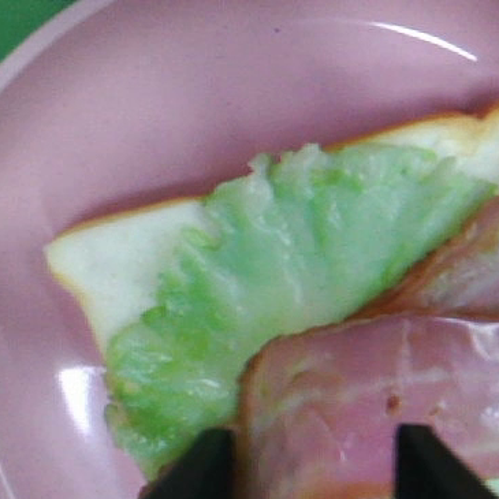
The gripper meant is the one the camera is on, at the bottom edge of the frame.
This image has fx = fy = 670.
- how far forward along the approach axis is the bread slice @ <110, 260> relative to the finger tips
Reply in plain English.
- Roughly 4.4 cm ahead of the tips.
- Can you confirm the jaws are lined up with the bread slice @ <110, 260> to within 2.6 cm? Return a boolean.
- false
